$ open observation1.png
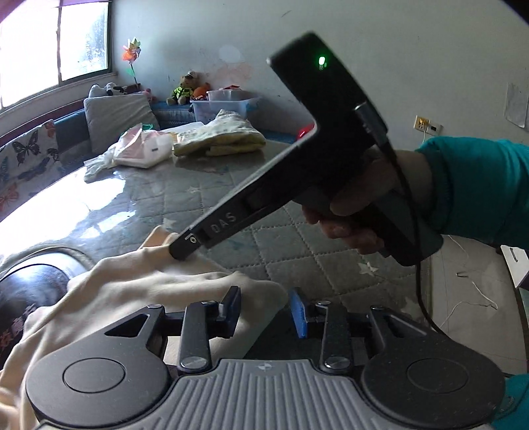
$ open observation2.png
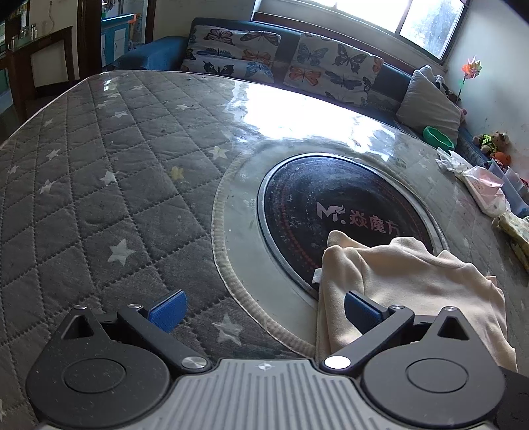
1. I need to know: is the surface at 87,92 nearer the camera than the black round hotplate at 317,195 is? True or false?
False
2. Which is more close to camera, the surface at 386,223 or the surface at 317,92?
The surface at 386,223
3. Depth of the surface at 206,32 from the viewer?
1.223 m
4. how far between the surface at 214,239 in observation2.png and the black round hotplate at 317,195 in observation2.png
0.134 m
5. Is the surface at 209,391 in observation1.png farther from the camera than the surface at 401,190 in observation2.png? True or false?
False
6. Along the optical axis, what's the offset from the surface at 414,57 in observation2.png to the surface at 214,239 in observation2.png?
-1.516 m
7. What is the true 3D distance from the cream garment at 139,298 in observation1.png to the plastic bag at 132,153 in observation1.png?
0.349 m
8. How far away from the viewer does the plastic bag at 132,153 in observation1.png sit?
0.407 m
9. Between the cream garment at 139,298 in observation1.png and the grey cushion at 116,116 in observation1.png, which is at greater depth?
The grey cushion
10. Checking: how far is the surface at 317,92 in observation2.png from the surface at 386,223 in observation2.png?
1.488 m
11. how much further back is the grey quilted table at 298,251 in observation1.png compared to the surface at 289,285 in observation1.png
0.035 m
